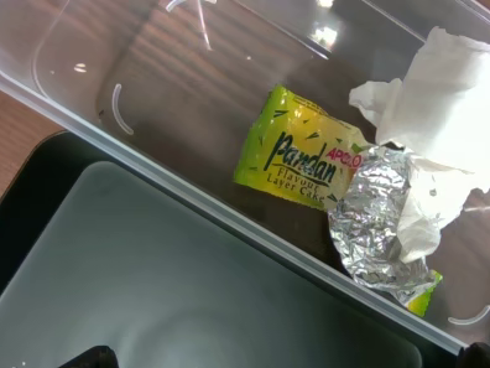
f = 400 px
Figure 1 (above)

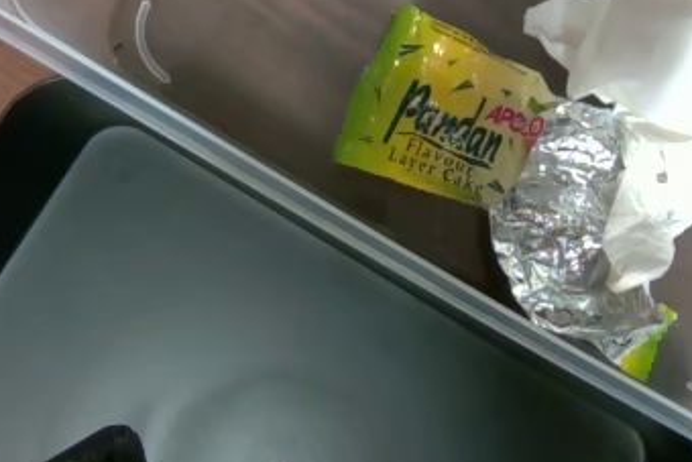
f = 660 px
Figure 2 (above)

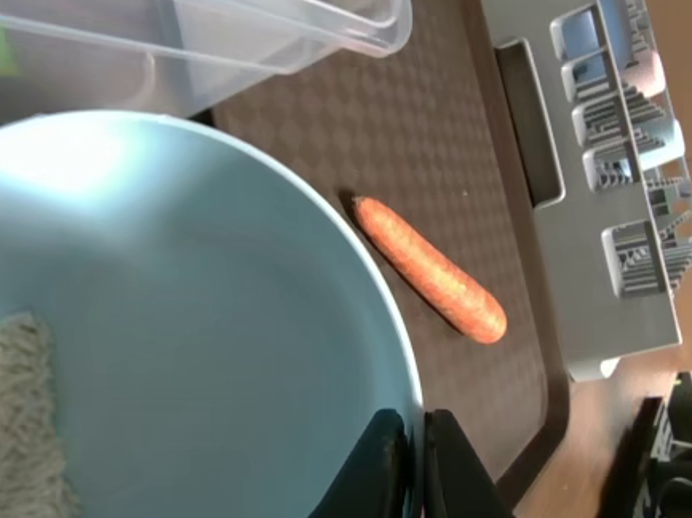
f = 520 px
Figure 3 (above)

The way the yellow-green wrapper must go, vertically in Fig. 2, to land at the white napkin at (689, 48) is up.
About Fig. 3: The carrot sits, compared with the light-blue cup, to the right in the photo.
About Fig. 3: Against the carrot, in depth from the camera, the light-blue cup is closer.
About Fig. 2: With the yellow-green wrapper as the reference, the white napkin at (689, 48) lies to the right in the picture.
